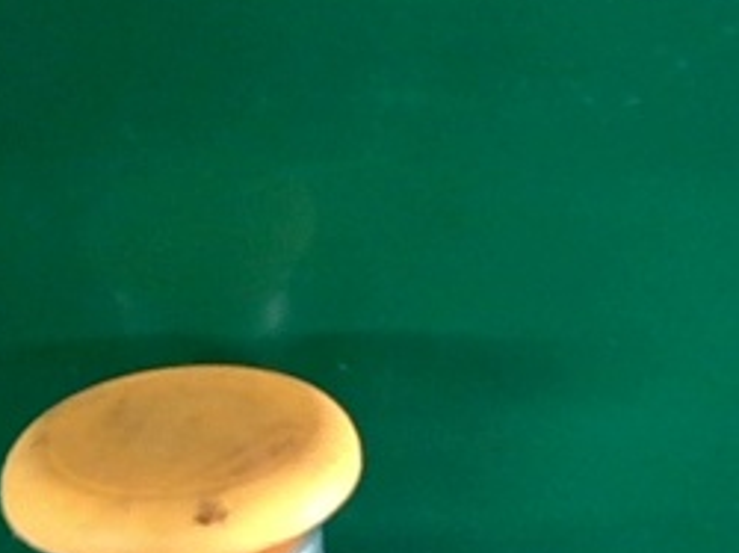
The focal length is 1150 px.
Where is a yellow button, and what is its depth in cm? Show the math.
Pixel: (167, 471)
Edges: (0, 493), (359, 456)
Size in pixels = sqrt((359 - 0)^2 + (493 - 456)^2) = 361 px
Actual size: about 4.0 cm
Distance = focal length * actual size / size in pixels = 1150 * 4.0 / 361 = 12.7 cm
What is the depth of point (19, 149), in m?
0.145
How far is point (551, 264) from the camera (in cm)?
15.3
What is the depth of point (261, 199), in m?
0.148
